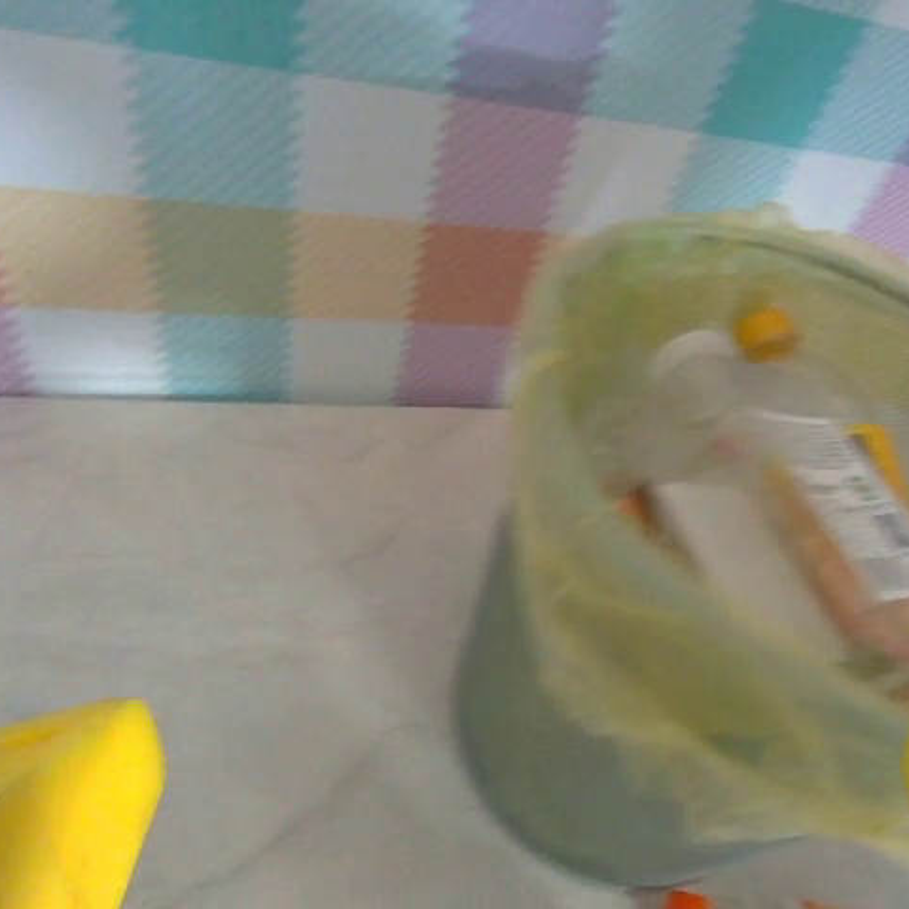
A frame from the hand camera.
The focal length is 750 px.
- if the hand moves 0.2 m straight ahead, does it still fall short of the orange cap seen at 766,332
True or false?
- True
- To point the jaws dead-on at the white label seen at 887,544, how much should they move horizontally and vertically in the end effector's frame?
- Right 0.129 m, then down 0.071 m
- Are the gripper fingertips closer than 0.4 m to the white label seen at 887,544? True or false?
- True
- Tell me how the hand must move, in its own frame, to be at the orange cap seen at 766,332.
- Right 0.124 m, then down 0.037 m, then forward 0.302 m
